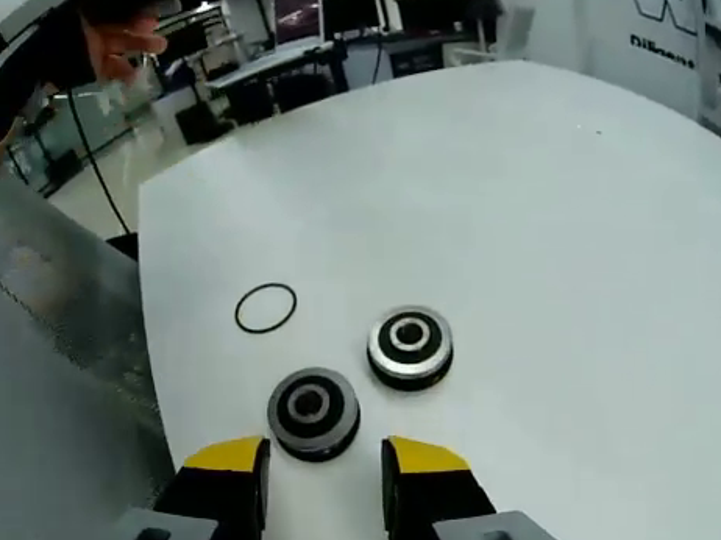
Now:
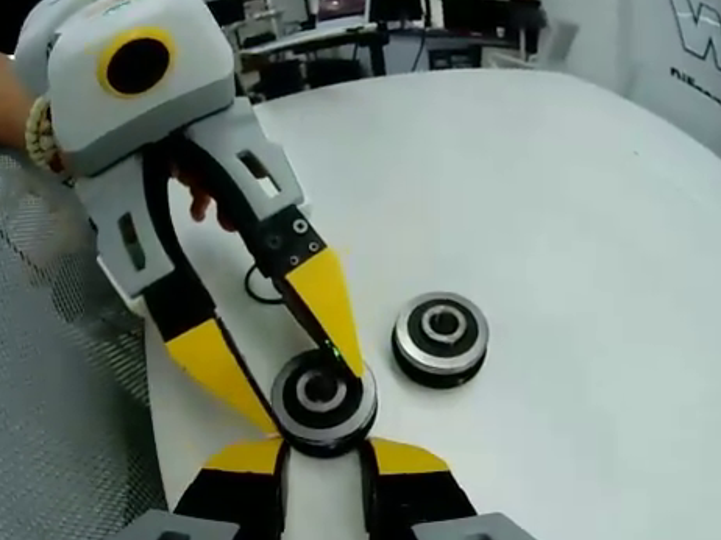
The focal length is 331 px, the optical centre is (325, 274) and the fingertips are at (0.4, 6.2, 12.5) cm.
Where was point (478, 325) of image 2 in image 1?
[441, 332]
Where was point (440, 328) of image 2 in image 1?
[407, 339]
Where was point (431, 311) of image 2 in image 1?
[398, 324]
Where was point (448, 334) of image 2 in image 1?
[414, 343]
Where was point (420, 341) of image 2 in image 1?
[390, 351]
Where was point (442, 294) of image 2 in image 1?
[408, 307]
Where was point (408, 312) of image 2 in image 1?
[378, 327]
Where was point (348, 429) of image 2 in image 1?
[336, 436]
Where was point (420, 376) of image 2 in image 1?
[393, 382]
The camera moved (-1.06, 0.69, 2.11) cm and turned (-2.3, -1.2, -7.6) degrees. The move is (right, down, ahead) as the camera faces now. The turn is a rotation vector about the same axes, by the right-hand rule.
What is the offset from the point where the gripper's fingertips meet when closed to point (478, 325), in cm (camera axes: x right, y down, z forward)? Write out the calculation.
In image 1: (441, 332)
Lens distortion: too large to triangulate
Estimated depth ≈ 13.2 cm
Right of the camera ≈ 6.6 cm
Down from the camera ≈ 2.2 cm
From the fingertips = (right, down, depth) - fingertips = (6.6, 2.2, 13.2) - (0.4, 6.2, 12.5) = (6.2, -4.0, 0.7) cm
Between the fingers? no
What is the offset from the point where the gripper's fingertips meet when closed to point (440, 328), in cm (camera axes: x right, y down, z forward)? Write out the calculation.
In image 1: (407, 339)
Lens distortion: too large to triangulate
Estimated depth ≈ 13.4 cm
Right of the camera ≈ 4.9 cm
Down from the camera ≈ 2.3 cm
From the fingertips = (right, down, depth) - fingertips = (4.9, 2.3, 13.4) - (0.4, 6.2, 12.5) = (4.5, -3.9, 0.9) cm
Between the fingers? no
